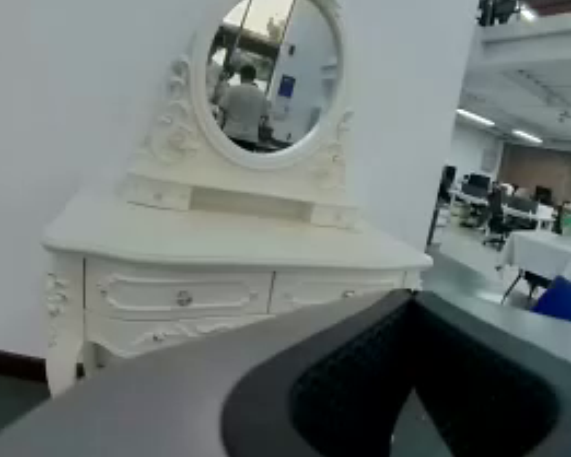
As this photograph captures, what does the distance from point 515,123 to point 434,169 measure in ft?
13.398

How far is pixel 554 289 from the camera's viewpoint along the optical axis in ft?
0.507

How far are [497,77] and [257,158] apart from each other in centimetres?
400.6

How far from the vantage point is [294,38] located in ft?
3.451

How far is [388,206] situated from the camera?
4.563 feet

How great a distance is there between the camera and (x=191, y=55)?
95.5cm

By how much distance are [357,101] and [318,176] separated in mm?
318

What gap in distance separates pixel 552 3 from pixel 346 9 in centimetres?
291.4

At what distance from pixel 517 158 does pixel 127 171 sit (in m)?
5.794

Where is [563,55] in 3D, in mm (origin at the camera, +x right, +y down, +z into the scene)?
(2581, -1567, 2093)

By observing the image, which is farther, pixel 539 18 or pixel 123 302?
pixel 539 18

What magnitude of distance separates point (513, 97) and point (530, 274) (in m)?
3.015

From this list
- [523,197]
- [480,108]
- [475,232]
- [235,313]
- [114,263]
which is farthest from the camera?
[475,232]

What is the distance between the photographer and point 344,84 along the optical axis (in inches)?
44.19

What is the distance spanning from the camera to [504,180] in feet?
16.324

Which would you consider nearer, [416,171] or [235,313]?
[235,313]

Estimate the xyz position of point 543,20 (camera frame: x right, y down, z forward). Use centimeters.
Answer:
(248.6, -202.1, 216.1)

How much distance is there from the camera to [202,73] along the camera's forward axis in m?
0.980

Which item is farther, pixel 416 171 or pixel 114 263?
pixel 416 171

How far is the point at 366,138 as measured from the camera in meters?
1.234

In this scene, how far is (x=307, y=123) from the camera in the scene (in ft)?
3.856

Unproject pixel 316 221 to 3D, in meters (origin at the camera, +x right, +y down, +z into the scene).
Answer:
(0.100, -0.020, 1.148)

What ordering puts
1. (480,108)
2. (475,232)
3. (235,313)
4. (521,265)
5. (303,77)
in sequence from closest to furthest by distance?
(235,313) → (303,77) → (521,265) → (480,108) → (475,232)
